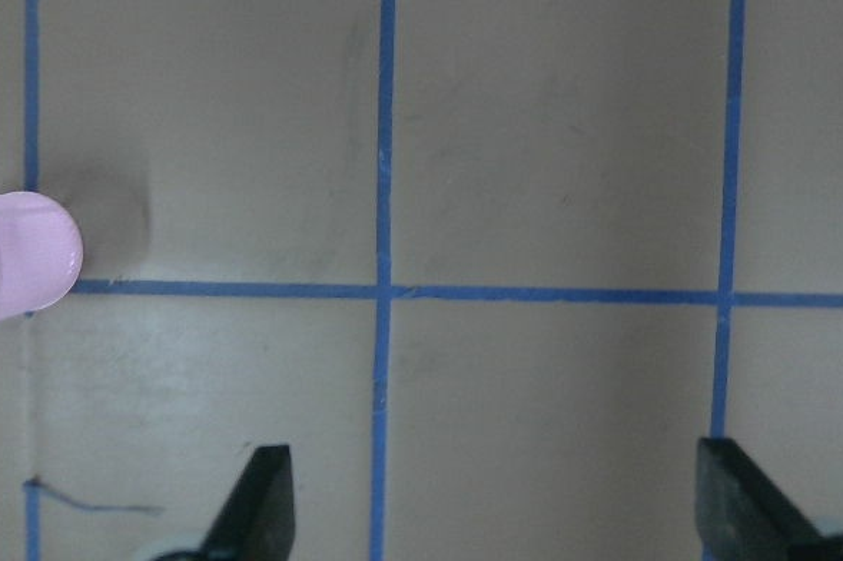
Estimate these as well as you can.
Could you work out how far sideways the hand has to go to line up with the cup at (x=22, y=254) in centimeters?
26.0 centimetres to the left.

